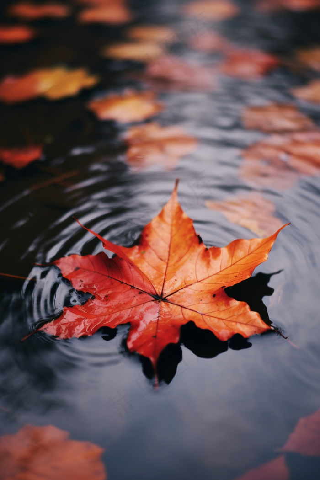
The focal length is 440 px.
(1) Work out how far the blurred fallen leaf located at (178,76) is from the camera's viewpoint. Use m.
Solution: about 0.463 meters
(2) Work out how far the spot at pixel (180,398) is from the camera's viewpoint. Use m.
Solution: about 0.240 meters
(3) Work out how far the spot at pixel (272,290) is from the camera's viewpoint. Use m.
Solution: about 0.271 meters
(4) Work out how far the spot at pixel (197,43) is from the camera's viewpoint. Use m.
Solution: about 0.519 meters
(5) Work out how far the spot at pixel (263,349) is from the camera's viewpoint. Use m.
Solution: about 0.251 meters
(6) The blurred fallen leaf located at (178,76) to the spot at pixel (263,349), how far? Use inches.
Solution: about 12.6 inches
